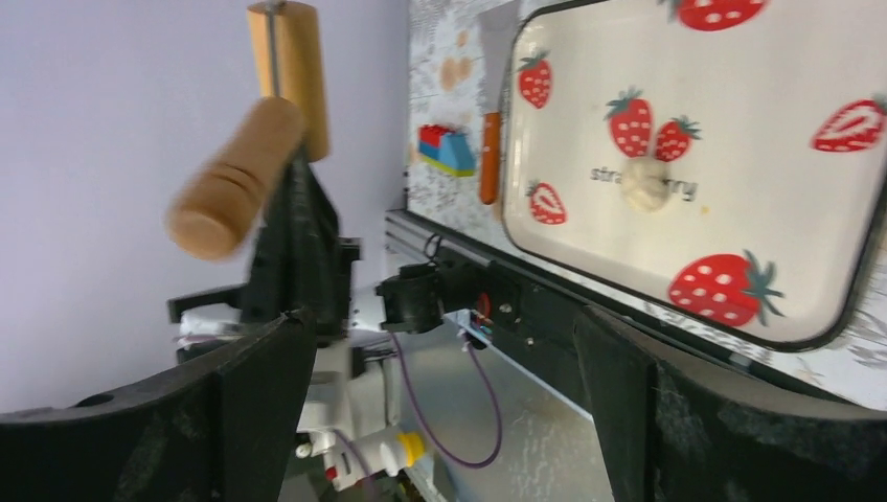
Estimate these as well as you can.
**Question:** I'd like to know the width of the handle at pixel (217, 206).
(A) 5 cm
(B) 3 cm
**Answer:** B

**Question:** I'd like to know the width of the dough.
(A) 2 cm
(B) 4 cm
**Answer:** B

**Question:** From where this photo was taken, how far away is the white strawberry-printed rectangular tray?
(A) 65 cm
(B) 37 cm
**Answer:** B

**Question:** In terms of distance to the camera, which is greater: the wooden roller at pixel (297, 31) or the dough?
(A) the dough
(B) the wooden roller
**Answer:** A

